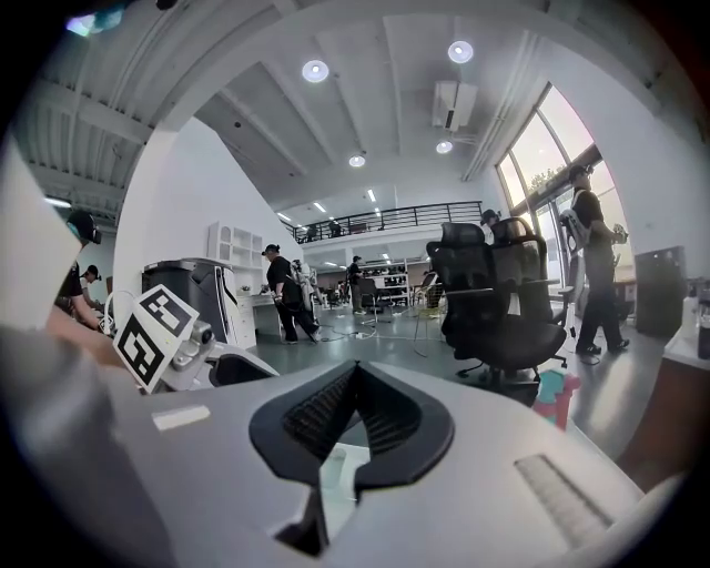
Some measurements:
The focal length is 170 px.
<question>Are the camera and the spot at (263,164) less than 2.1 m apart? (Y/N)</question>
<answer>N</answer>
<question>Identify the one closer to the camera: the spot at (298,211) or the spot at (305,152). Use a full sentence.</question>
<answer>Between the spot at (298,211) and the spot at (305,152), the one closer to the camera is the spot at (305,152).</answer>
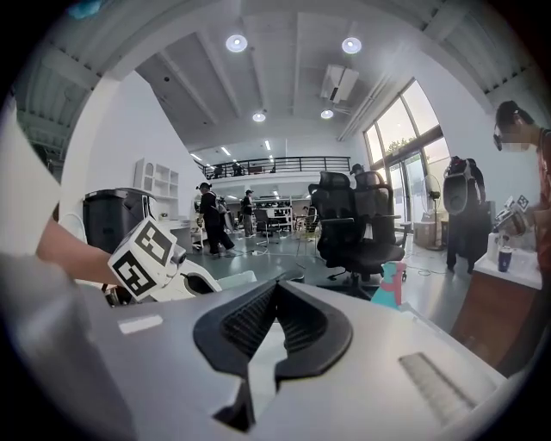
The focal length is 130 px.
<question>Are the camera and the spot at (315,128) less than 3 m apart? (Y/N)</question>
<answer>N</answer>
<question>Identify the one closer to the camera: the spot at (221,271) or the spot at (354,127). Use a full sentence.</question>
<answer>Between the spot at (221,271) and the spot at (354,127), the one closer to the camera is the spot at (221,271).</answer>
